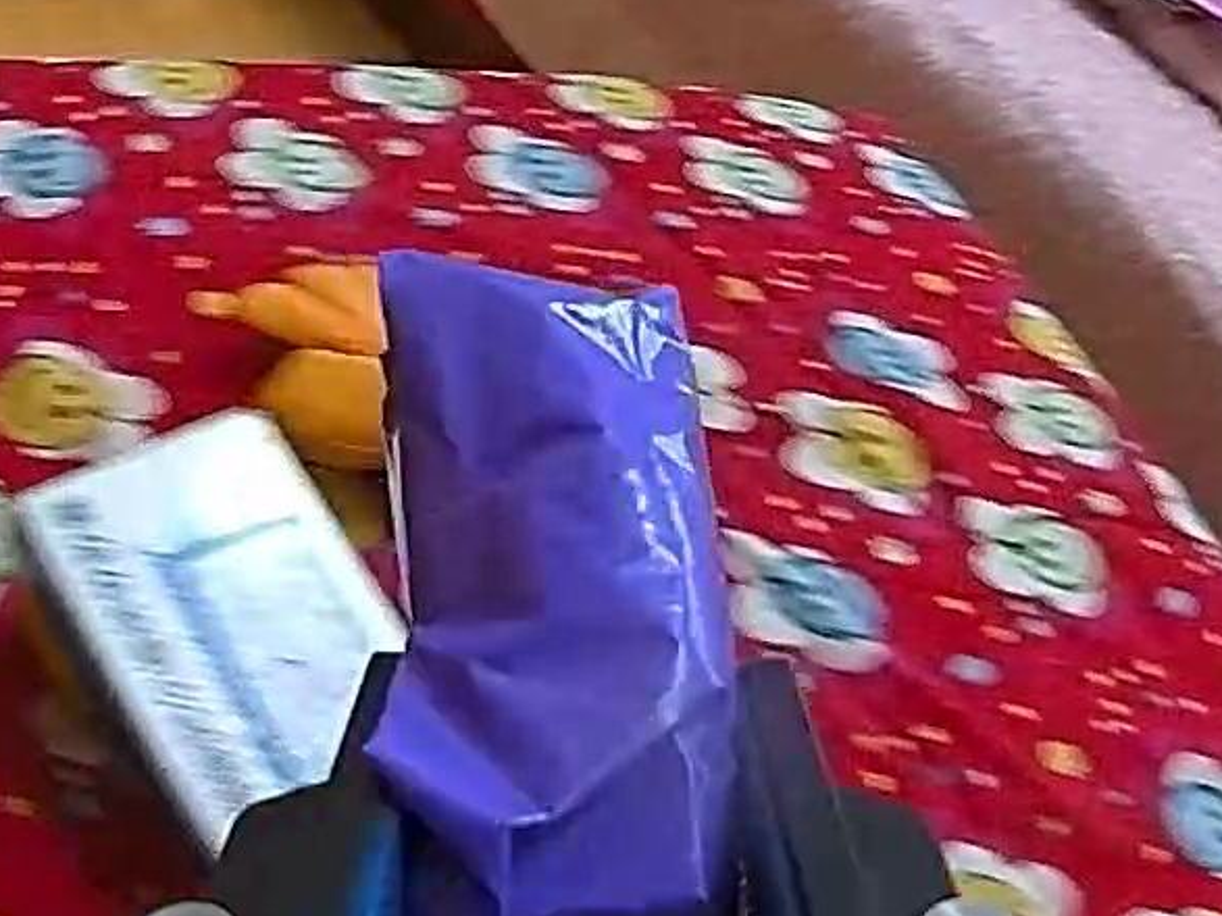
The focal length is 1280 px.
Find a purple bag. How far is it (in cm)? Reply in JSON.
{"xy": [561, 731], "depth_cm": 10.1}
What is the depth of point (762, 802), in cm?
9.6
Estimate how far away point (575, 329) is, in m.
0.13
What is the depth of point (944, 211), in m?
0.43
